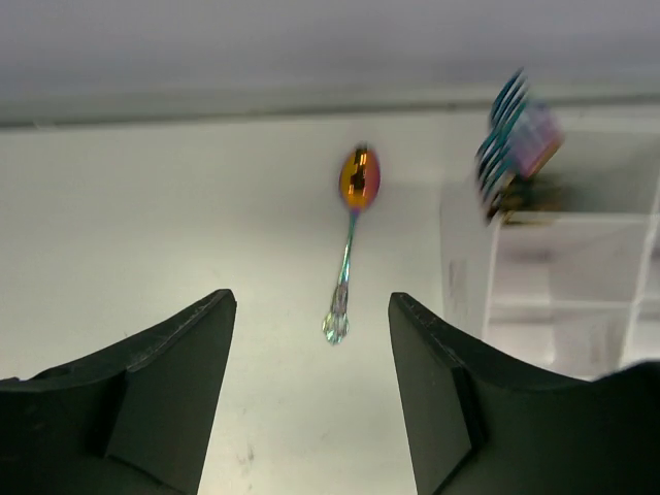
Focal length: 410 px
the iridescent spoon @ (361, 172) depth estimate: 0.354 meters
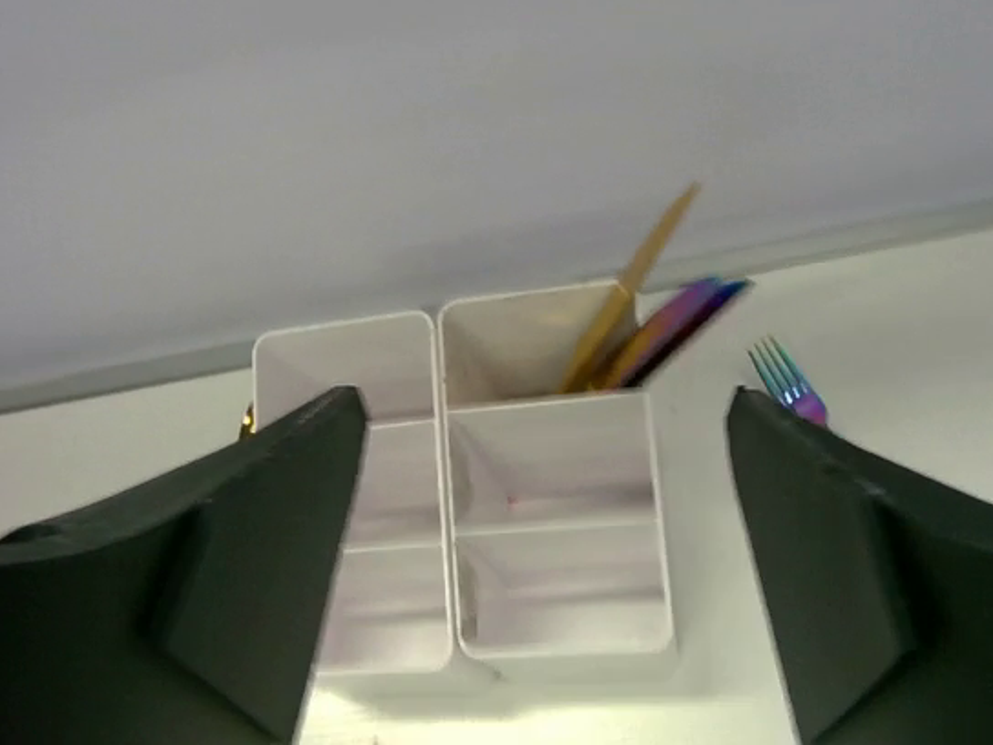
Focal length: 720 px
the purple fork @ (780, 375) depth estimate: 0.430 meters
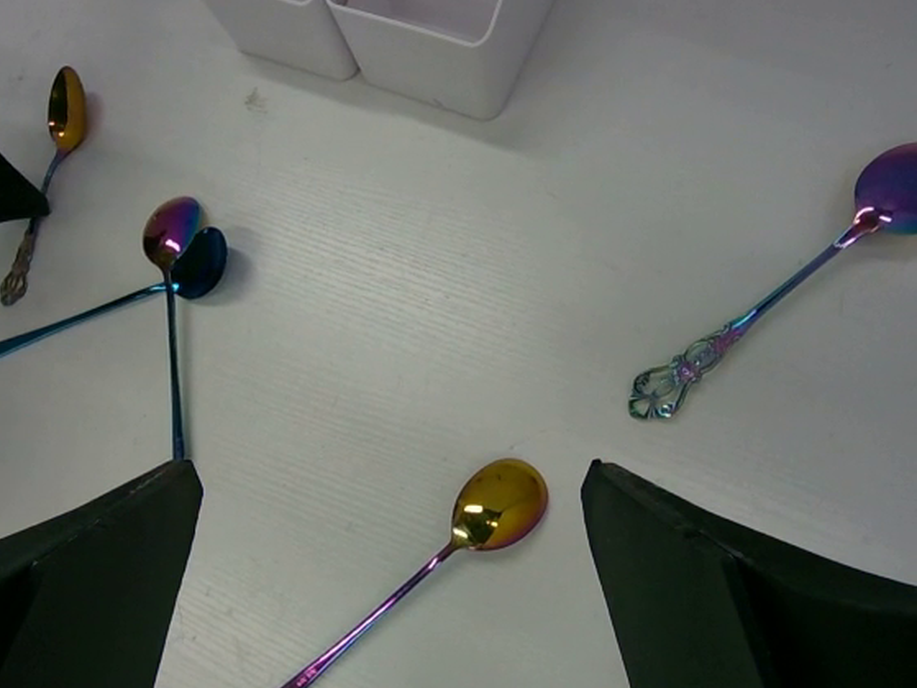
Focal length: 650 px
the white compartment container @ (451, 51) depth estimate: 0.318 meters
